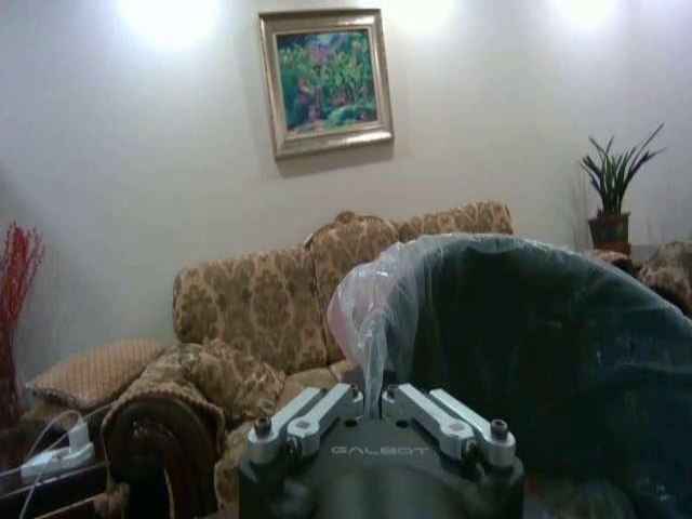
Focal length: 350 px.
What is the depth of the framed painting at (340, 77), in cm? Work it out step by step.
Actual span ≈ 76.8 cm
Endpoints: (267, 86), (386, 73)
Span in pixels = √((386 - 267)² + (86 - 73)²) = 120 px
Depth = focal length · actual span / span in pixels = 350 · 76.8 / 120 = 224.0 cm
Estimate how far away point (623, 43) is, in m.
2.78
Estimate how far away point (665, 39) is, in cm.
287.2
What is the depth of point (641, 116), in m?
2.86
